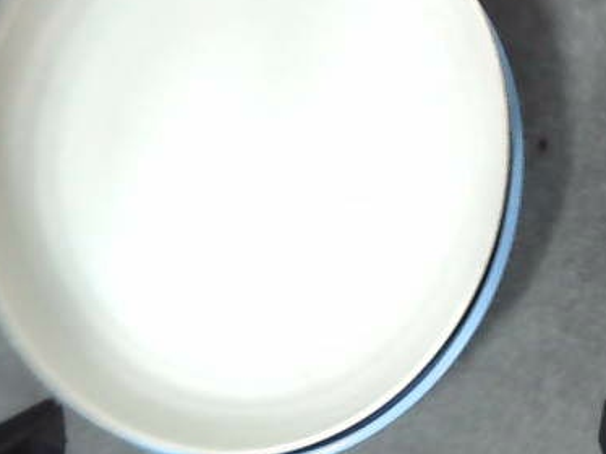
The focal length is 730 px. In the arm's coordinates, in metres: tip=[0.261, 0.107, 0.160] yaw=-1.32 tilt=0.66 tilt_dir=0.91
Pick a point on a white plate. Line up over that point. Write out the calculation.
White plate: at (234, 149)
Going straight down, the gripper lands at: (502, 386)
Gap right in the image ≈ -0.096 m
Gap up in the image ≈ 0.086 m
Image right, in the arm's axes = (cos(yaw), sin(yaw)) = (cos(-1.32), sin(-1.32)) = (0.248, -0.969)
Image up, in the arm's axes = (-sin(yaw), cos(yaw)) = (0.969, 0.248)
Move = gap right × image right + gap up × image up = -0.096 × (0.248, -0.969) + 0.086 × (0.969, 0.248) = (0.060, 0.114) m
Target = tip + move = (0.261, 0.107) + (0.060, 0.114) = (0.321, 0.221) m
Distance to move = √(0.060² + 0.114²) = 0.129 m
Lined up before the move (within 0.02 m)? 0.129 ≥ 0.02, so no
